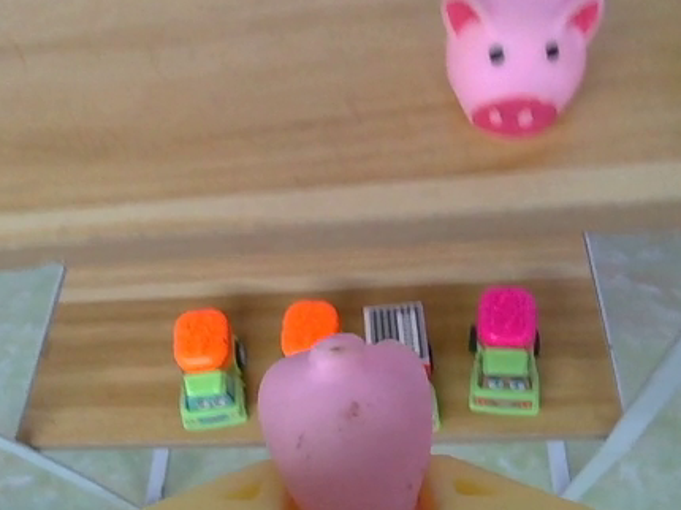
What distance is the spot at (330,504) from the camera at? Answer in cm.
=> 7.5
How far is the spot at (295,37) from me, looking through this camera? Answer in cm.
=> 17.1
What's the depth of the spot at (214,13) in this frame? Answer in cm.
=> 18.2
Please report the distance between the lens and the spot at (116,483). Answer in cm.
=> 45.2
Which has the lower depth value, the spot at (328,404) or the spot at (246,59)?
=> spot at (328,404)
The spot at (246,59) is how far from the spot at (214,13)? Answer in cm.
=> 2.5
